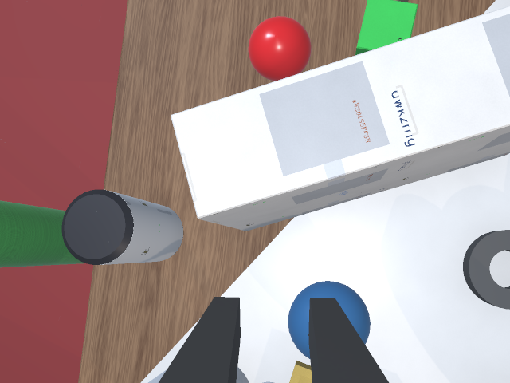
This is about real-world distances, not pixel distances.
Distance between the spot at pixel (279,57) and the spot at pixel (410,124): 18.3 centimetres
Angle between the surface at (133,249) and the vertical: 0 deg
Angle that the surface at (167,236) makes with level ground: 90 deg
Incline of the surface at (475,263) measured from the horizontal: 0 deg
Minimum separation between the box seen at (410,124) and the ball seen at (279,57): 5.4 centimetres
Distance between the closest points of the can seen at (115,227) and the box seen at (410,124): 5.6 centimetres
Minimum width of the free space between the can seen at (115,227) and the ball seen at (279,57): 14.8 centimetres
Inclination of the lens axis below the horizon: 80 deg
